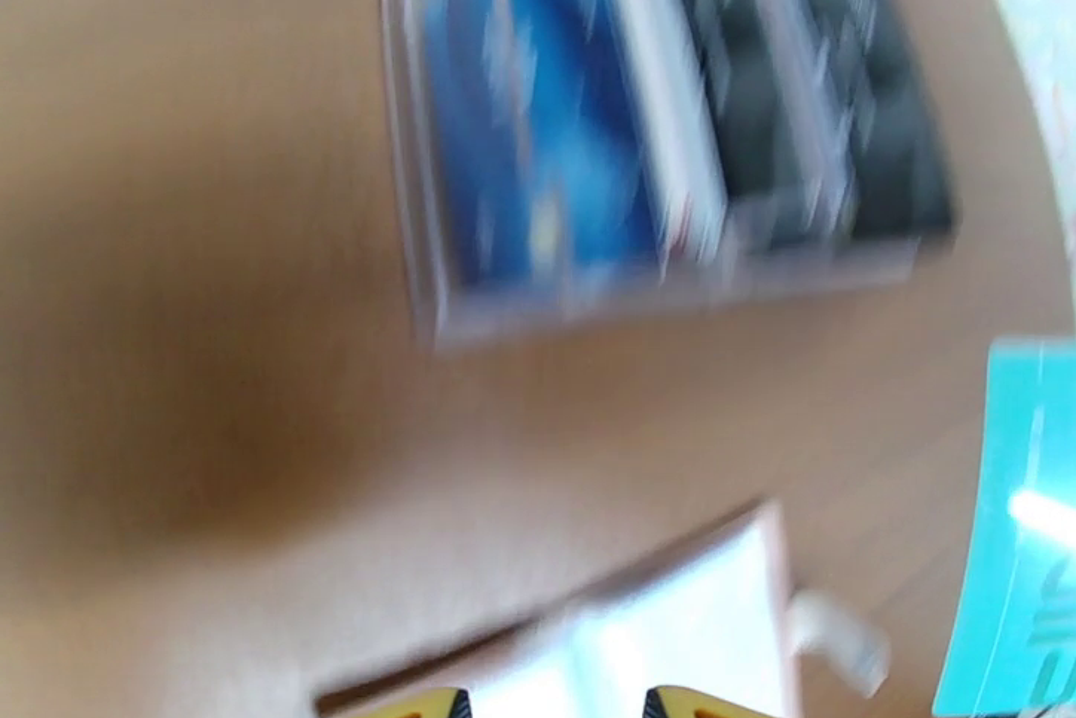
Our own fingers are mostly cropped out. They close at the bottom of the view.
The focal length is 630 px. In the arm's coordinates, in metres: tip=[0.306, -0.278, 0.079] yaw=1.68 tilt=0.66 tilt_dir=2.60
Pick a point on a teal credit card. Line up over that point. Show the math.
Teal credit card: pixel (1042, 623)
Where the gripper would land: (460, 594)
Offset right in the picture: about 0.120 m
Offset up in the picture: about -0.009 m
Picture right, in the arm's axes = (cos(yaw), sin(yaw)) = (cos(1.68), sin(1.68)) = (-0.109, 0.994)
Picture up, in the arm's axes = (-sin(yaw), cos(yaw)) = (-0.994, -0.109)
Move = offset right * picture right + offset up * picture up = 0.120 * (-0.109, 0.994) + (-0.009) * (-0.994, -0.109) = (-0.004, 0.120) m
Target = tip + move = (0.306, -0.278) + (-0.004, 0.120) = (0.302, -0.158) m
Distance to move = sqrt((-0.004)^2 + 0.120^2) = 0.120 m
Lined up before moving (within 0.02 m)? 0.120 >= 0.02, so no
